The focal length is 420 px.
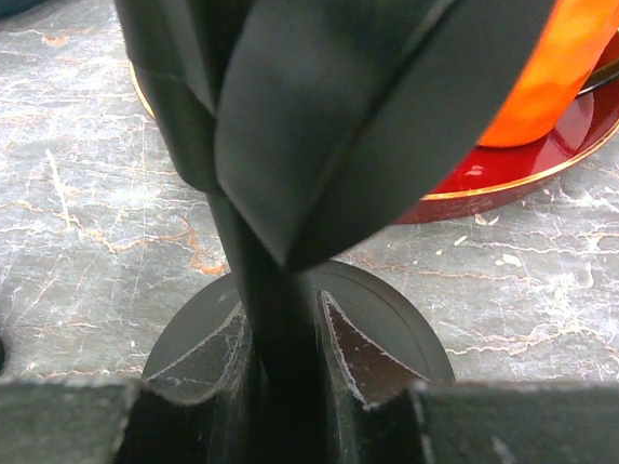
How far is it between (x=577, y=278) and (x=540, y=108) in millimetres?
83

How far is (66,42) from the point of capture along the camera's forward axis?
0.317 m

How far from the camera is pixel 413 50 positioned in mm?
39

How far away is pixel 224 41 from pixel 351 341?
70 millimetres

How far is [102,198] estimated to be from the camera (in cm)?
21.7

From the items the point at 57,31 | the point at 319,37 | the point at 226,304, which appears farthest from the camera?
the point at 57,31

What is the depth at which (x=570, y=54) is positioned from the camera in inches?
7.23

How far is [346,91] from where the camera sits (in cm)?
4.3

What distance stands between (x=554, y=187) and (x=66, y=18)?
1.243 feet

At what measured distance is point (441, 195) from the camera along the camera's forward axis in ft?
0.584

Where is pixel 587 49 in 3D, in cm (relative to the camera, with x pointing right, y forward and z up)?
(11.8, 18.4, 7.8)

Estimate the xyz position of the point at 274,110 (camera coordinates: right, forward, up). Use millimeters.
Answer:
(-4, 49, 14)

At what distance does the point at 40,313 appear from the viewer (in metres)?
0.176

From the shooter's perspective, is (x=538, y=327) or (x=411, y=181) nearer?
(x=411, y=181)

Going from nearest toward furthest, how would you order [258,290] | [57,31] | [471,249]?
1. [258,290]
2. [471,249]
3. [57,31]

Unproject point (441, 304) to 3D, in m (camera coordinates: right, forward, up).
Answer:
(0.055, 0.179, -0.031)

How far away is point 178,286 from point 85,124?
0.457 feet

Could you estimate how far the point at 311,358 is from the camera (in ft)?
0.286

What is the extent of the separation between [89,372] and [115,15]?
30.6 cm

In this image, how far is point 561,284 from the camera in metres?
0.184

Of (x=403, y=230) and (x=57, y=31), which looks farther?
(x=57, y=31)

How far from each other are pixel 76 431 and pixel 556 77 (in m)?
0.224
